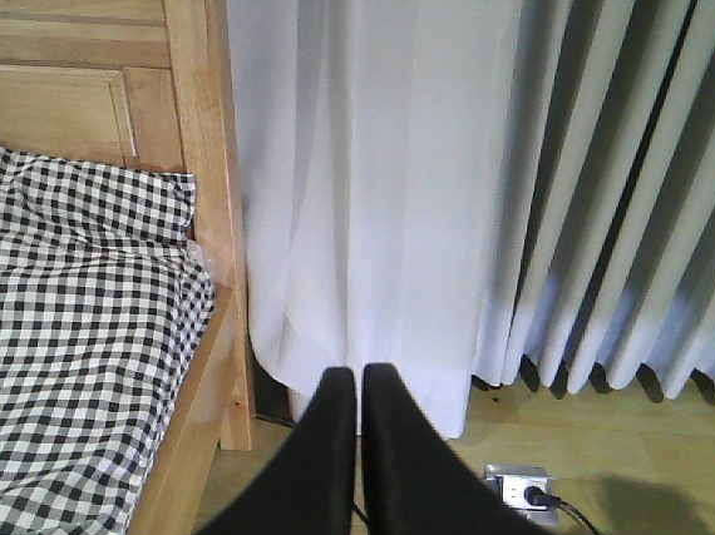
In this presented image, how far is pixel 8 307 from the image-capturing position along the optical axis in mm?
695

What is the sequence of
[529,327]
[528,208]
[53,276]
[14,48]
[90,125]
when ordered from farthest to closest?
1. [529,327]
2. [528,208]
3. [90,125]
4. [14,48]
5. [53,276]

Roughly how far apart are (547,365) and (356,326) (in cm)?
50.6

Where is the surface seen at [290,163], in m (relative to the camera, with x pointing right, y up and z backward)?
(-0.106, 0.165, -0.977)

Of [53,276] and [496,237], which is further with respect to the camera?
[496,237]

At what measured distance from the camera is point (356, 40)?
0.810 m

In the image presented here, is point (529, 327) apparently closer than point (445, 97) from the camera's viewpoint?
No

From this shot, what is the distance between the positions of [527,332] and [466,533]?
124.0 centimetres

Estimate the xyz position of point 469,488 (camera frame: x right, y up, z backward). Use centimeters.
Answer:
(1.4, -2.7, -7.7)

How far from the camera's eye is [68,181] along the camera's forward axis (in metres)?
0.838

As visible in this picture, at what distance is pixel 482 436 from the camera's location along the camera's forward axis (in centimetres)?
128.0

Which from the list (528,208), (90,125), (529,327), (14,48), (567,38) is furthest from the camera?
(529,327)

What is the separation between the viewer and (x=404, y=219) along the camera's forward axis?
99.3cm

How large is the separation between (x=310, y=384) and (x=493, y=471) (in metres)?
0.406

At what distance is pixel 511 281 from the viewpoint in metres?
1.179

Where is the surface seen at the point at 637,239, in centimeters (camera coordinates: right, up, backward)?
(49.9, 4.9, -111.3)

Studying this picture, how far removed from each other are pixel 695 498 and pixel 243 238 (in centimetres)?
96.2

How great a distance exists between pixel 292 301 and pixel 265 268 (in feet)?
0.238

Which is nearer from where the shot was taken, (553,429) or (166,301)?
(166,301)

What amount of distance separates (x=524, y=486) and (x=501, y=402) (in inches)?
9.09

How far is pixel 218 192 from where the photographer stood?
0.884 meters

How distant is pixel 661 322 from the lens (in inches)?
49.32

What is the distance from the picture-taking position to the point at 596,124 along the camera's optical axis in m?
1.064
